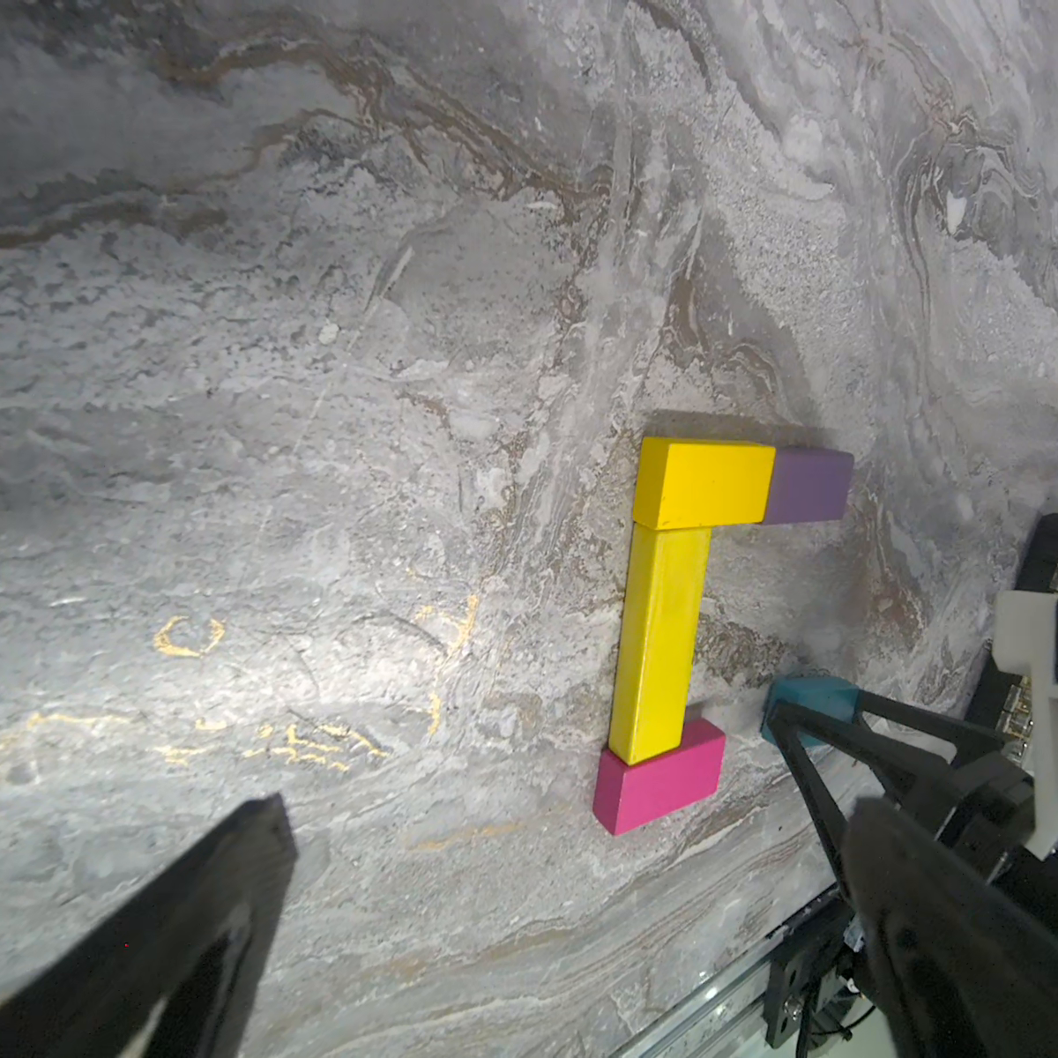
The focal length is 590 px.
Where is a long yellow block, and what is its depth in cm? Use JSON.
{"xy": [671, 556], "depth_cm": 21.8}
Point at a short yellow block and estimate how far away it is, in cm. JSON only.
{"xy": [700, 479], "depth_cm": 21.7}
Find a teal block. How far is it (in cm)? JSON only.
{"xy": [818, 692], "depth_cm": 30.0}
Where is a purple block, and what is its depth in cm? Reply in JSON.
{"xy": [812, 472], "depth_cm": 25.6}
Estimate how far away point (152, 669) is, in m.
0.143
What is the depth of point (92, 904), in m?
0.147
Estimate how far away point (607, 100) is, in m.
0.179
